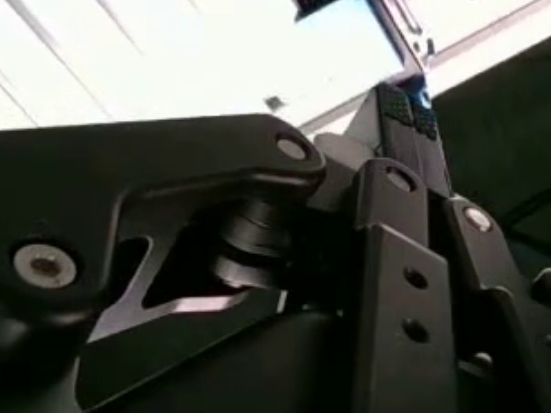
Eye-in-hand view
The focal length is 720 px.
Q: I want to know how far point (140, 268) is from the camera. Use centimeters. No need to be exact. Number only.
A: 10
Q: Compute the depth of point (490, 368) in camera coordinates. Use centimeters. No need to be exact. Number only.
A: 9
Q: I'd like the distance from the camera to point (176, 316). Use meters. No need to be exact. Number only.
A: 0.10
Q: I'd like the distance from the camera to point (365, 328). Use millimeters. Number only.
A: 81
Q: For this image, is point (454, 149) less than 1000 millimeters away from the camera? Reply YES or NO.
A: NO
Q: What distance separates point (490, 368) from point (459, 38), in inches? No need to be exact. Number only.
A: 11
